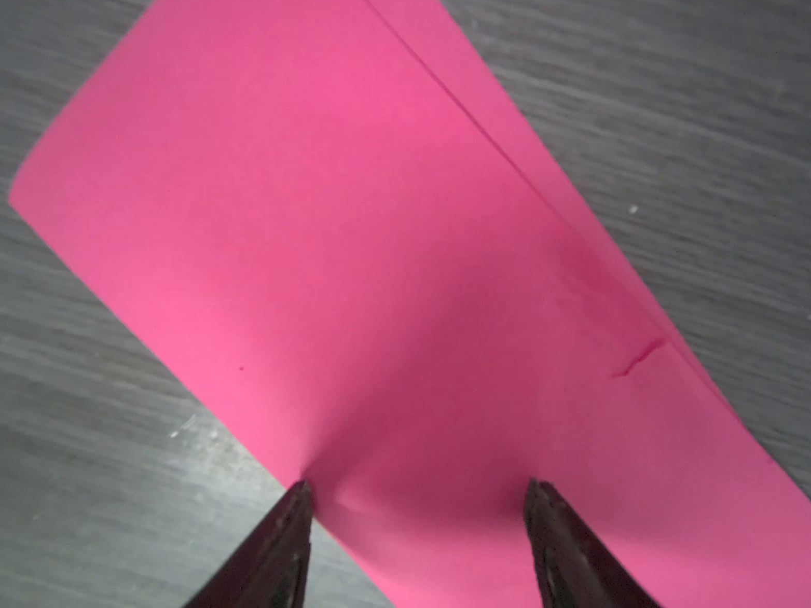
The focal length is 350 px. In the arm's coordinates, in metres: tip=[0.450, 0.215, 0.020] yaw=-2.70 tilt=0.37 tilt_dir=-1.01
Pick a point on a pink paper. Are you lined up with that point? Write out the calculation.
Pink paper: at (297, 187)
Where the gripper would land: (433, 496)
Offset right in the image ≈ -0.033 m
Offset up in the image ≈ 0.077 m
Image right, in the arm's axes = (cos(yaw), sin(yaw)) = (cos(-2.70), sin(-2.70)) = (-0.904, -0.427)
Image up, in the arm's axes = (-sin(yaw), cos(yaw)) = (0.427, -0.904)
Move = offset right × image right + offset up × image up = -0.033 × (-0.904, -0.427) + 0.077 × (0.427, -0.904) = (0.063, -0.056) m
Target = tip + move = (0.450, 0.215) + (0.063, -0.056) = (0.513, 0.159) m
Length of the move = √(0.063² + (-0.056)²) = 0.084 m
Lined up (within 0.02 m)? 0.084 ≥ 0.02, so no
